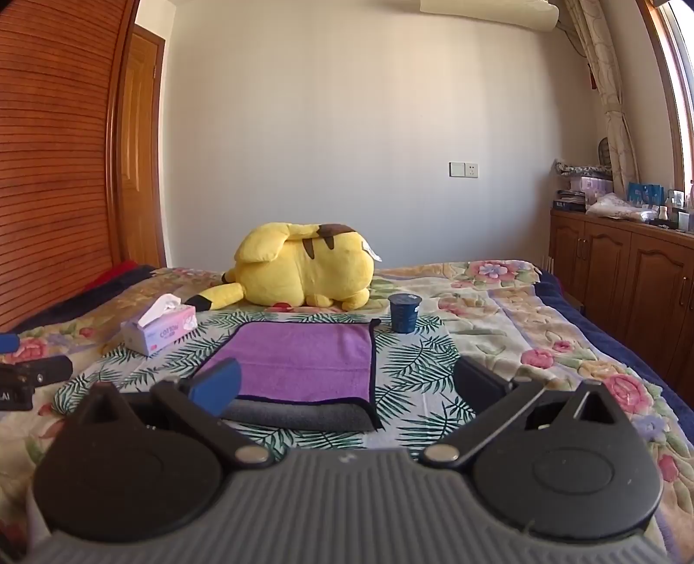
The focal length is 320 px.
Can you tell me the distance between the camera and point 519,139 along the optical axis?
1.587 meters

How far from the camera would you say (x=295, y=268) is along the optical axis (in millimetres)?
845

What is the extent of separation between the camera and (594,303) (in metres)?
1.227

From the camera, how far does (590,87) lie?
4.525 ft

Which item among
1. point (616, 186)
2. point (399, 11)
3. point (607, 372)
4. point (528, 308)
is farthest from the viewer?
point (399, 11)

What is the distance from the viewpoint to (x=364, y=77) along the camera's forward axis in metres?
1.595

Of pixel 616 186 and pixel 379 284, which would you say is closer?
pixel 379 284

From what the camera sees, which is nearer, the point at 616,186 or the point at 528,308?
the point at 528,308

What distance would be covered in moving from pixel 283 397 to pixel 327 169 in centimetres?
156.7

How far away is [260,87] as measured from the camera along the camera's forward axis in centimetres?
165.7

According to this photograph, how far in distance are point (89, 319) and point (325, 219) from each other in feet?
4.611

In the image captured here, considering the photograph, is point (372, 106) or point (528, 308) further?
point (372, 106)

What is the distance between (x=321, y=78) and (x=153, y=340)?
1.710 m

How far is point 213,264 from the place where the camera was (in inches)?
78.80

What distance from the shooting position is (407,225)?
1.807m

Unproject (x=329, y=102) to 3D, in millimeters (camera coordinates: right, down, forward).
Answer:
(-103, -1041, 1655)

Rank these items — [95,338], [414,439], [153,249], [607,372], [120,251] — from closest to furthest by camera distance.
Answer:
[414,439]
[607,372]
[95,338]
[120,251]
[153,249]

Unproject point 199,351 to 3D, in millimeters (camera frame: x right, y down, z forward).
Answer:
(-284, 132, 561)

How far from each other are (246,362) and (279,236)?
0.417 metres

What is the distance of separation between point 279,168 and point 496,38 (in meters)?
1.622

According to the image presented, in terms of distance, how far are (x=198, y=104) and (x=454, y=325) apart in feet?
6.646

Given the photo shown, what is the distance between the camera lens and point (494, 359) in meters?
0.539

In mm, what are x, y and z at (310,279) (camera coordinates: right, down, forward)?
(-97, -6, 847)
